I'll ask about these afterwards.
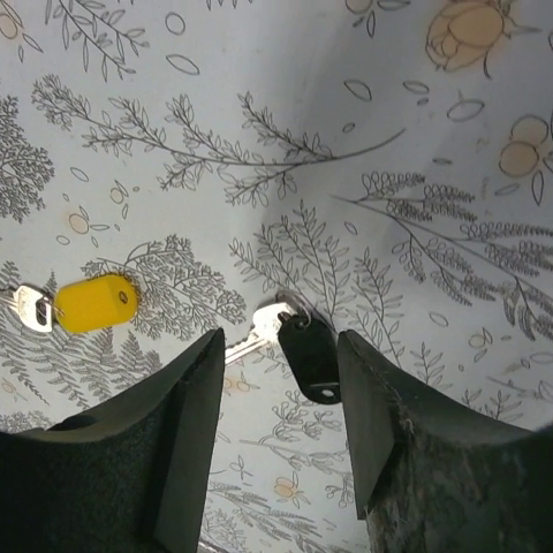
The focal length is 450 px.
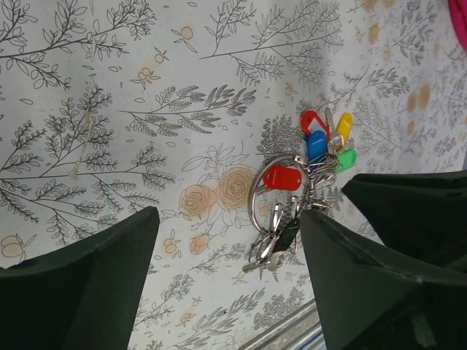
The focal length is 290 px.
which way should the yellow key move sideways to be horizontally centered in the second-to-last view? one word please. Right.
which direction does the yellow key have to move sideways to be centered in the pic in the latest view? Left.
